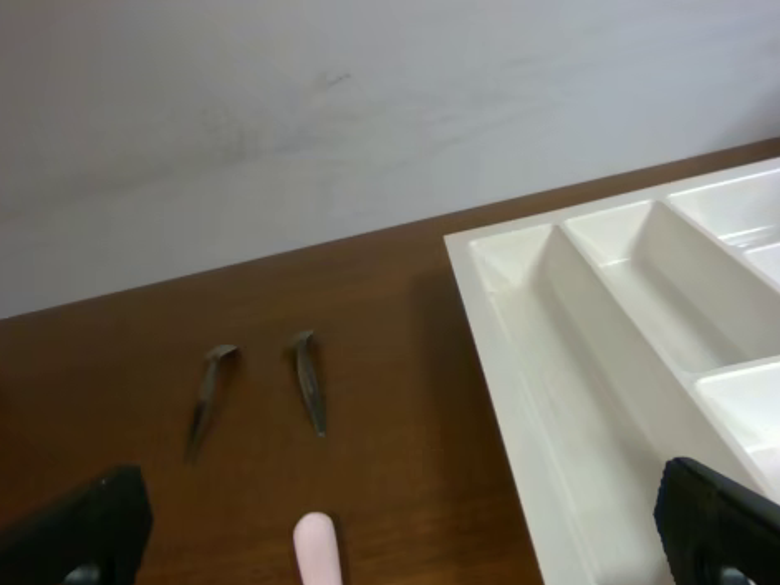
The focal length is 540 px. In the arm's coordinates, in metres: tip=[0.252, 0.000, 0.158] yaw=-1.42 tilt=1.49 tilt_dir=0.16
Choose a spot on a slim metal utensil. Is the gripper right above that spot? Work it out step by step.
Slim metal utensil: pixel (201, 413)
Going straight down, the gripper lands: below the picture
Offset right in the picture ≈ -0.194 m
Offset up in the picture ≈ 0.239 m
Picture right, in the arm's axes = (cos(yaw), sin(yaw)) = (cos(-1.42), sin(-1.42)) = (0.150, -0.989)
Picture up, in the arm's axes = (-sin(yaw), cos(yaw)) = (0.989, 0.150)
Move = offset right * picture right + offset up * picture up = -0.194 * (0.150, -0.989) + 0.239 * (0.989, 0.150) = (0.207, 0.228) m
Target = tip + move = (0.252, 0.000) + (0.207, 0.228) = (0.459, 0.228) m
Distance to move = sqrt(0.207^2 + 0.228^2) = 0.308 m
Lined up (within 0.02 m)? 0.308 >= 0.02, so no
